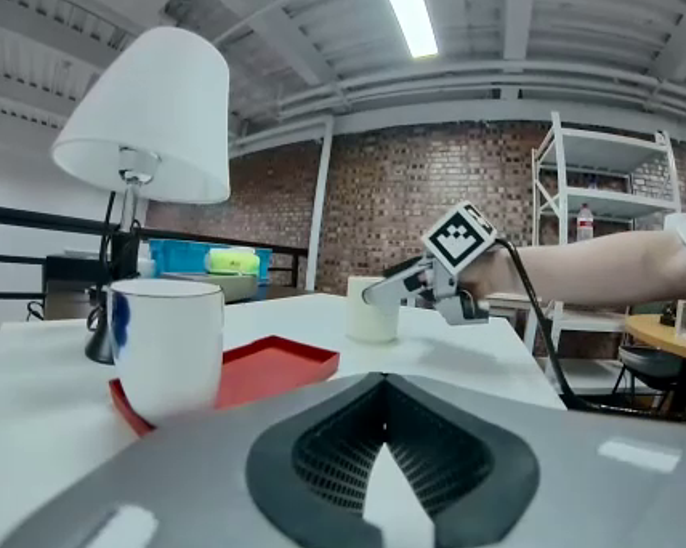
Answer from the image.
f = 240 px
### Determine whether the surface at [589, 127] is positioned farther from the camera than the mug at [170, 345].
Yes

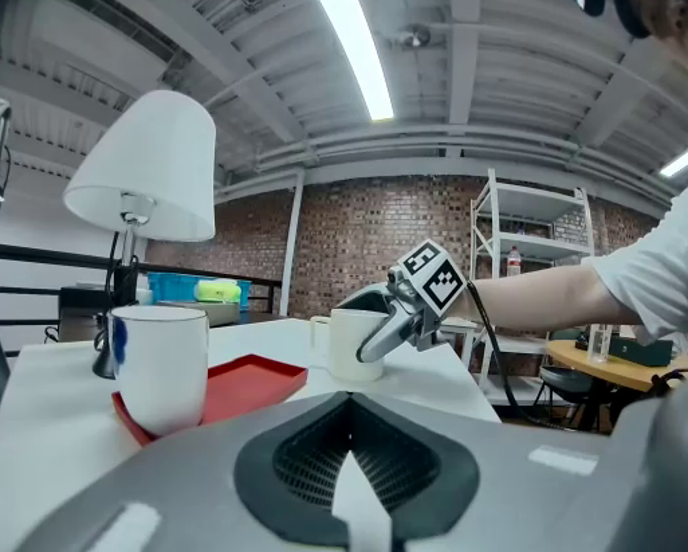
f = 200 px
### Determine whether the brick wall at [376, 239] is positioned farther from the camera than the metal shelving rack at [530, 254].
Yes

